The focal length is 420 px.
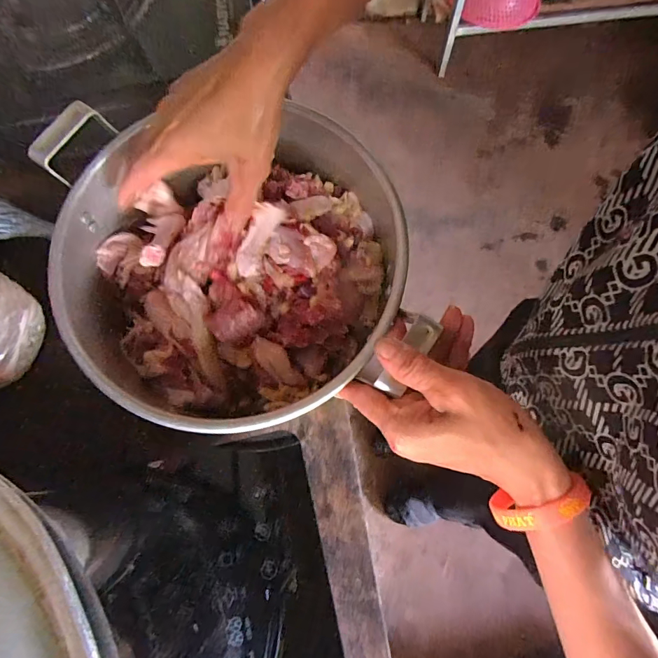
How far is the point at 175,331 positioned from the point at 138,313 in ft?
0.181

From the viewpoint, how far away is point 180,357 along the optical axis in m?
0.355

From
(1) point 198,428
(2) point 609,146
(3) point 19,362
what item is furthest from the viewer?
(2) point 609,146

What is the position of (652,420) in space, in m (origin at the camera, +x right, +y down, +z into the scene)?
(0.143, 0.040, 0.183)

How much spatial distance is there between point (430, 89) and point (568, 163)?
0.643m

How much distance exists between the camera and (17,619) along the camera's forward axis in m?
0.147

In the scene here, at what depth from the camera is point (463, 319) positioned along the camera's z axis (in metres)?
0.294

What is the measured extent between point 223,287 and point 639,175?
0.962ft

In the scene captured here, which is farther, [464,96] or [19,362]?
[464,96]

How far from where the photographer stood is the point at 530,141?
5.457 feet

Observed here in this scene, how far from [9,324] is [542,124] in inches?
73.39

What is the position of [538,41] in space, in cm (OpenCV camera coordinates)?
(83.8, -114.9, 166.2)

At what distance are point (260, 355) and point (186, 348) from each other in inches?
2.49

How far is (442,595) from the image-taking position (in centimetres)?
107.1

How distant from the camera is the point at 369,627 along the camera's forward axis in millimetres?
338

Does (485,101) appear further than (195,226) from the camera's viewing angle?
Yes

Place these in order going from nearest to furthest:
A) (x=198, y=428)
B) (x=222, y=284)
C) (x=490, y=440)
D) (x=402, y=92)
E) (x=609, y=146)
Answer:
(x=490, y=440), (x=198, y=428), (x=222, y=284), (x=609, y=146), (x=402, y=92)

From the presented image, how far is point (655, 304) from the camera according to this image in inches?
7.20

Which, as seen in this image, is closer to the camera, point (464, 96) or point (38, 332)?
point (38, 332)

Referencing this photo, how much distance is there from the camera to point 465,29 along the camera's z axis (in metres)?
1.594

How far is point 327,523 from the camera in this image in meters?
0.370

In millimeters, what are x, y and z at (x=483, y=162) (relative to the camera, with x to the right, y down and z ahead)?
(643, -692, 1731)
